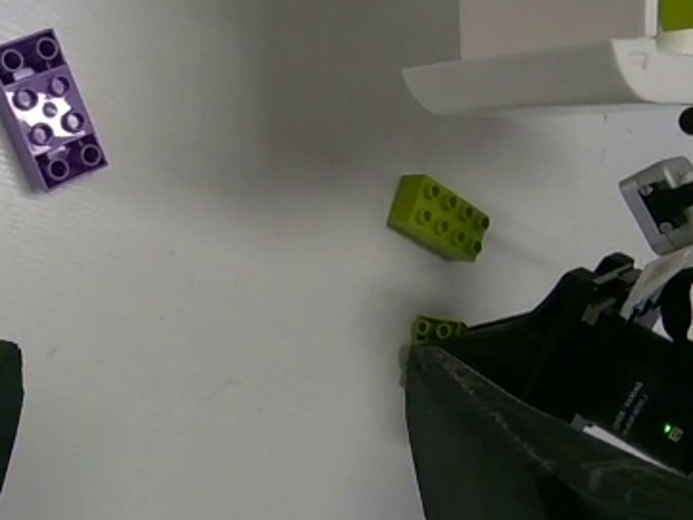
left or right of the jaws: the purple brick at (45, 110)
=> Left.
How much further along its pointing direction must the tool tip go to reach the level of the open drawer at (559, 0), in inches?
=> About 4.7 inches.
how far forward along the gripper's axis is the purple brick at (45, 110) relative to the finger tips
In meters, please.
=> About 0.176 meters.
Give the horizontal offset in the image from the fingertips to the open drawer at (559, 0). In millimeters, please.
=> Right by 99 millimeters.
